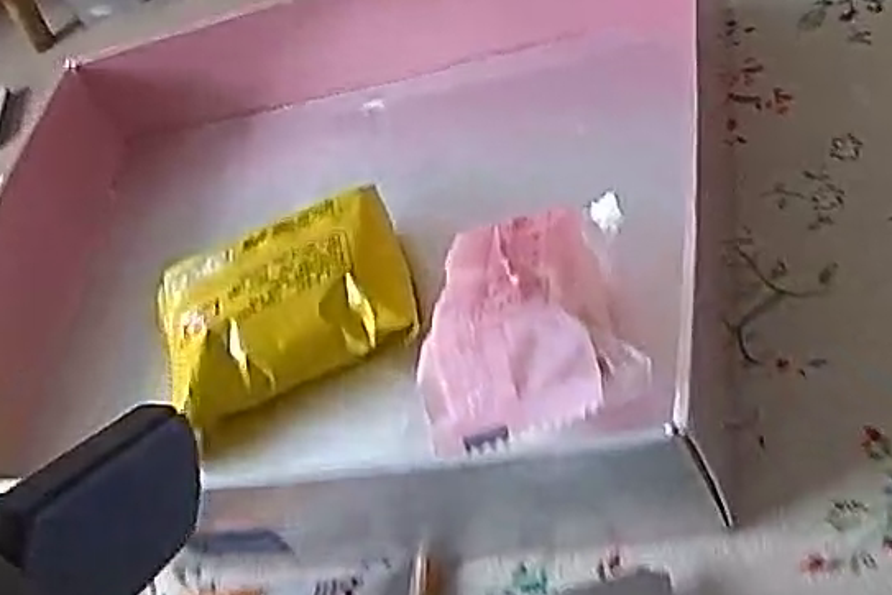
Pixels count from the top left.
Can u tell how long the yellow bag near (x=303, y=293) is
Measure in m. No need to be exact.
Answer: 0.07 m.
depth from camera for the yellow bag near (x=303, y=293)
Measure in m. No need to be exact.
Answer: 0.33 m.
